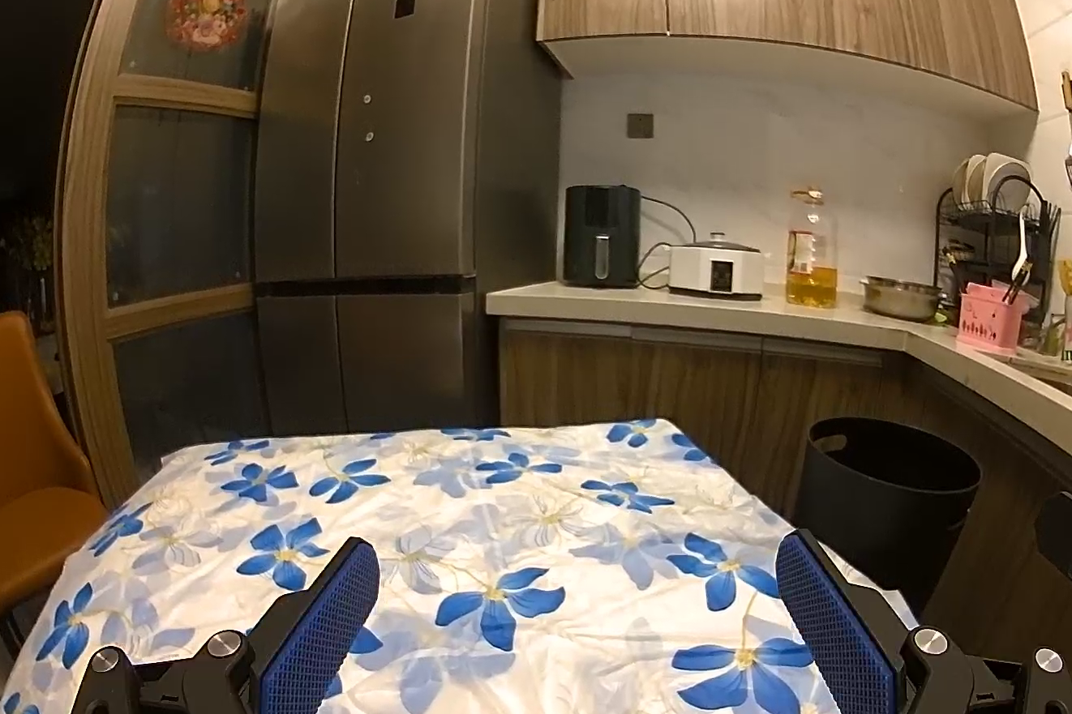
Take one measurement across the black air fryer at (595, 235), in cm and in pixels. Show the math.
True span: about 21.7 cm
Edge pixels: (564, 235), (639, 237)
Span in pixels = sqrt((639 - 564)^2 + (237 - 235)^2) = 75 px
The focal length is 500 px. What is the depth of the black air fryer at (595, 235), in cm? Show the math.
Distance = focal length * true span / span in pixels = 500 * 21.7 / 75 = 144.7 cm
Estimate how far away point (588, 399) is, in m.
1.164
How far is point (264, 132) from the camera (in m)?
1.028
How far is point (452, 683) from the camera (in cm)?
26.9
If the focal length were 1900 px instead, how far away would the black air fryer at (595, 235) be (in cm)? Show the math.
Distance = focal length * true span / span in pixels = 1900 * 21.7 / 75 = 549.7 cm
